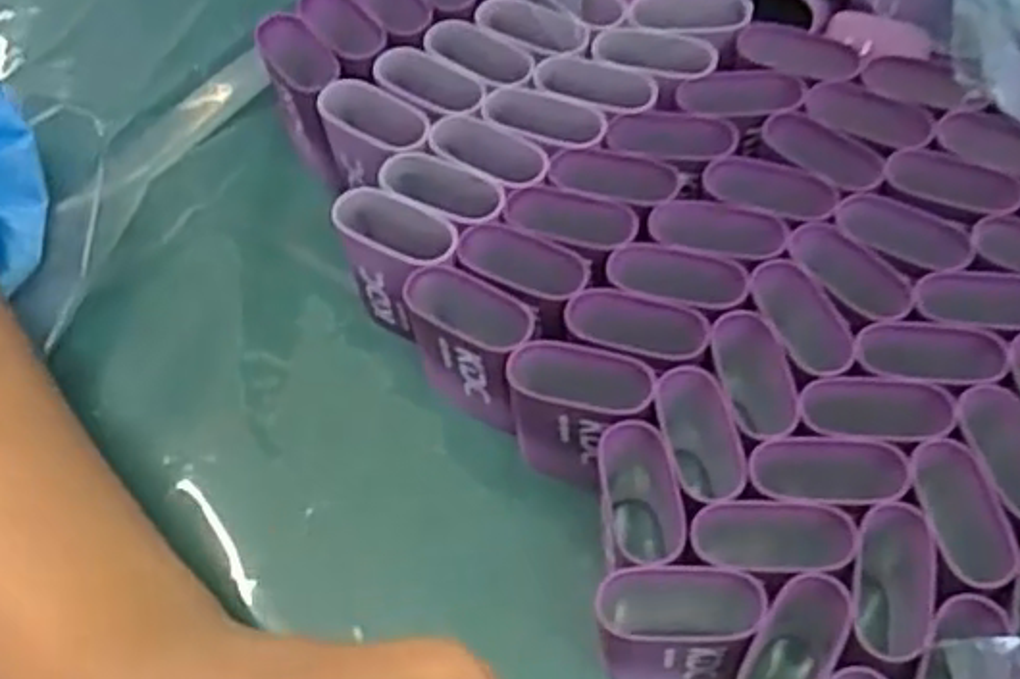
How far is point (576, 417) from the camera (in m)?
0.26
